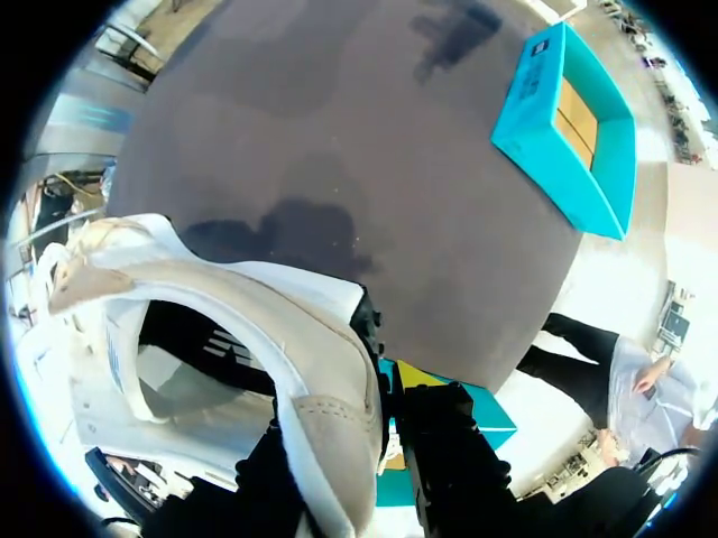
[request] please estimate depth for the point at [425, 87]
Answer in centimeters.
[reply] 27.1
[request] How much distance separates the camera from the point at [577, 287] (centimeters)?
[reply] 145.8
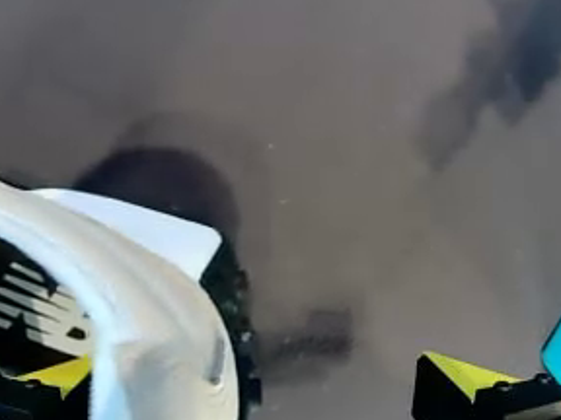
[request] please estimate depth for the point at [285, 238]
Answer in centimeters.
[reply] 17.0
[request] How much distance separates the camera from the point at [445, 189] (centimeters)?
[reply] 18.7
